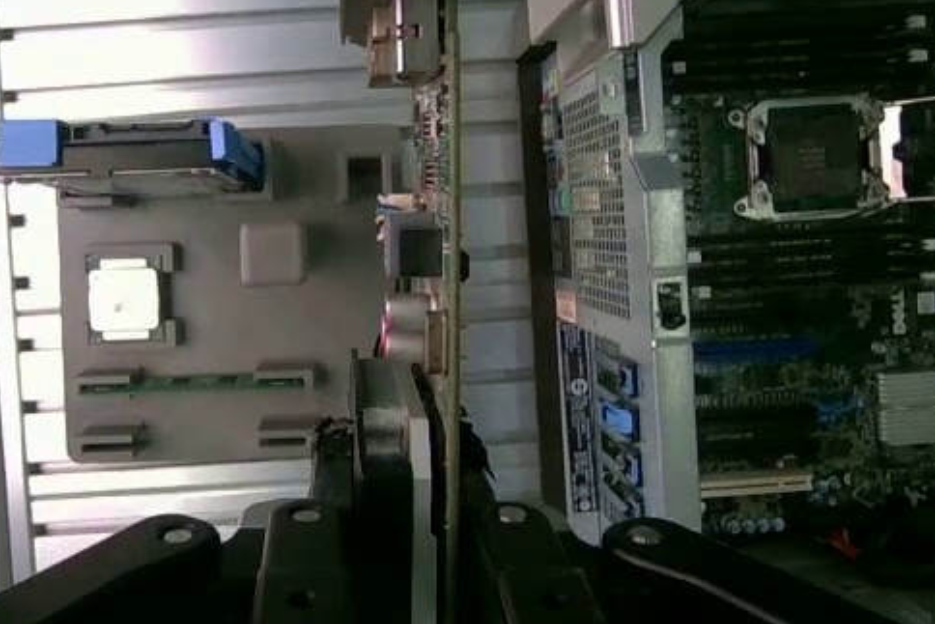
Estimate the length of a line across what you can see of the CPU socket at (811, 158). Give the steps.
Physical span: about 8.1 cm
Edge pixels: (749, 162), (880, 154)
Apparent span = sqrt((880 - 749)^2 + (162 - 154)^2) = 131 px
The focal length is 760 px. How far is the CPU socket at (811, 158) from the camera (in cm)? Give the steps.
Distance = focal length * physical span / apparent span = 760 * 8.1 / 131 = 47.0 cm
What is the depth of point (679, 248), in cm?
31.8
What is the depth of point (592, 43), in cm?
36.3
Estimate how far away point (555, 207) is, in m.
0.46
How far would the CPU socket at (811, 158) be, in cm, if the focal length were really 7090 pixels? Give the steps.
Distance = focal length * physical span / apparent span = 7090 * 8.1 / 131 = 438.4 cm
